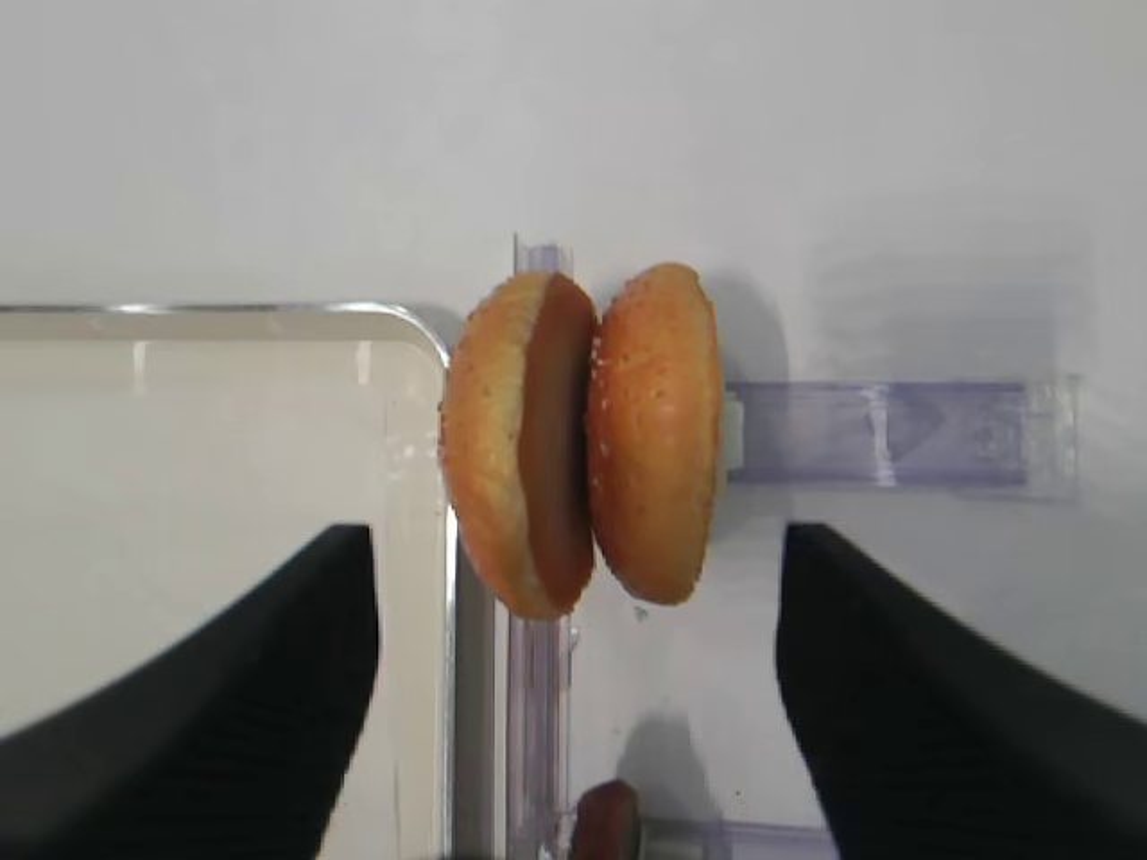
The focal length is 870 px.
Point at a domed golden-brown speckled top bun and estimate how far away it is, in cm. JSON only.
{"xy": [511, 438], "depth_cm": 19.7}
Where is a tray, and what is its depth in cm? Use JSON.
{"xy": [185, 443], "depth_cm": 32.8}
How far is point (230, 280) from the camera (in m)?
0.33
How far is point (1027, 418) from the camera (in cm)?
28.3
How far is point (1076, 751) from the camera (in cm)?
6.6
